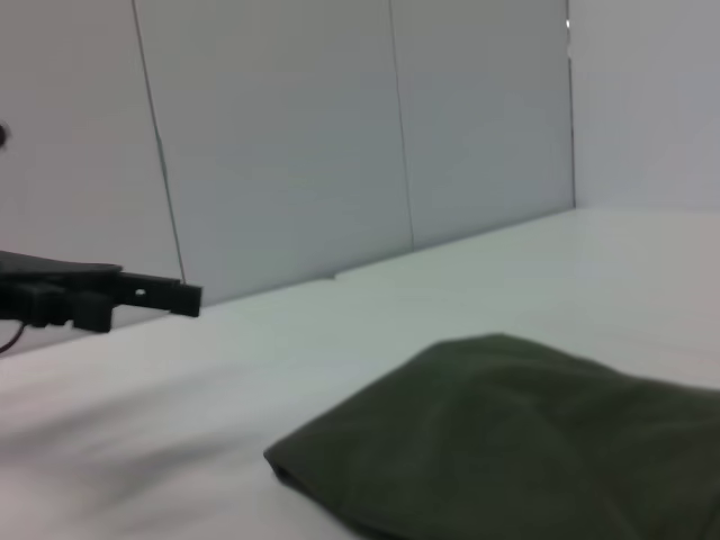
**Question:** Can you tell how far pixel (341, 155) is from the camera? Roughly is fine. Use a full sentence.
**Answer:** In this image, the depth of pixel (341, 155) is roughly 101 centimeters.

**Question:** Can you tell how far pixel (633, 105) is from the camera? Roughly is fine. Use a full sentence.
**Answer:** In this image, the depth of pixel (633, 105) is roughly 116 centimeters.

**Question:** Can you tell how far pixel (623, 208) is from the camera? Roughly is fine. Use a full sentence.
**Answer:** In this image, the depth of pixel (623, 208) is roughly 123 centimeters.

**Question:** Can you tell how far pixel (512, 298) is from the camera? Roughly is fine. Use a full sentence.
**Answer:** In this image, the depth of pixel (512, 298) is roughly 77 centimeters.

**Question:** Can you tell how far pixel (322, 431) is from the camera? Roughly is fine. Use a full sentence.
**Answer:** In this image, the depth of pixel (322, 431) is roughly 47 centimeters.

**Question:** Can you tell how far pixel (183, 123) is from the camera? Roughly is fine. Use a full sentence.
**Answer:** In this image, the depth of pixel (183, 123) is roughly 86 centimeters.

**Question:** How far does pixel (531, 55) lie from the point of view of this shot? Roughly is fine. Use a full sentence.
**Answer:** Pixel (531, 55) appears at a camera distance of 119 centimeters.

